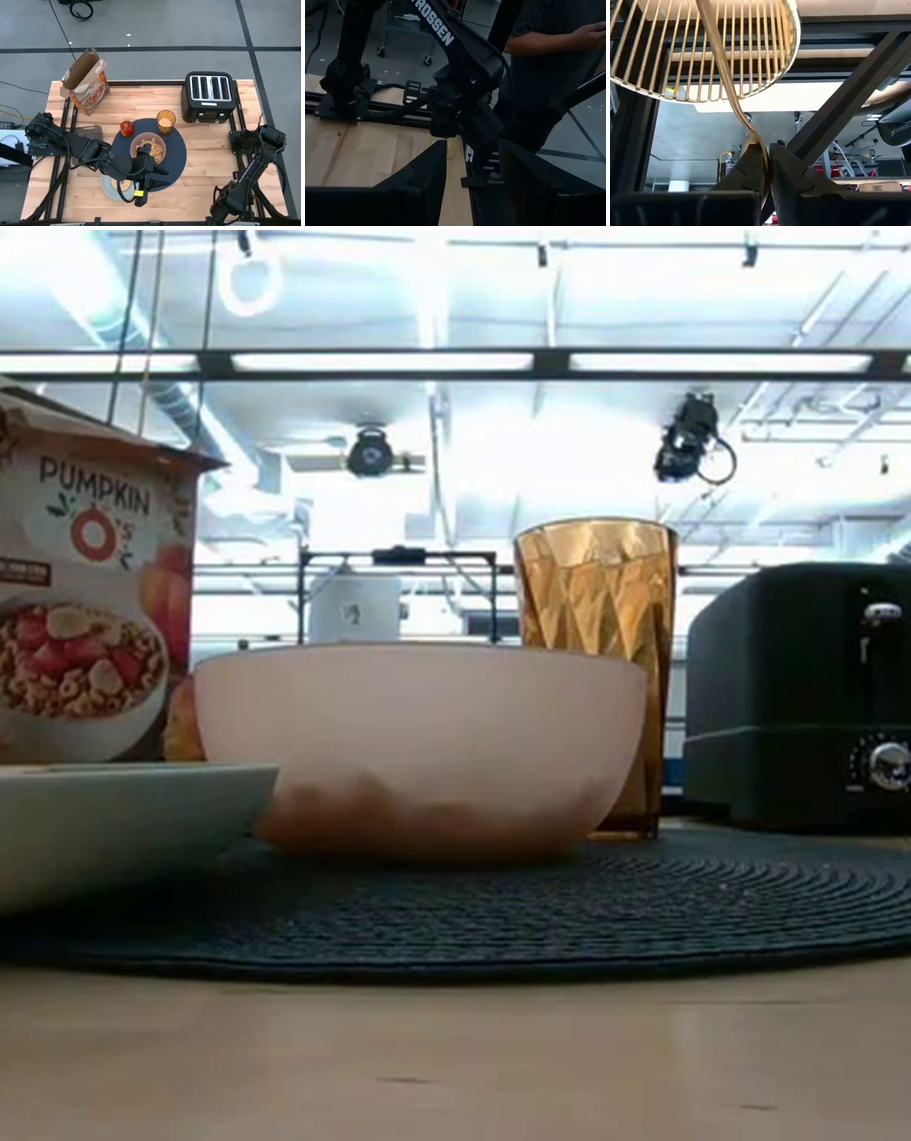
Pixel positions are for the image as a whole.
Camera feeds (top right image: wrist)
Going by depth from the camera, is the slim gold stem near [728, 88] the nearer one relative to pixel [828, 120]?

Yep

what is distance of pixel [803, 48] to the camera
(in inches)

7.3

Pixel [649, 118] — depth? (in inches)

5.6

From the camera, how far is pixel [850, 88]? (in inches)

6.2

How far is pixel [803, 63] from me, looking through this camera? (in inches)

8.5

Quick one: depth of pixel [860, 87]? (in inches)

6.2

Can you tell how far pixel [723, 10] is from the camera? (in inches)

6.4

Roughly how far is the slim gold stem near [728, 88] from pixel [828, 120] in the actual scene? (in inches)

3.3

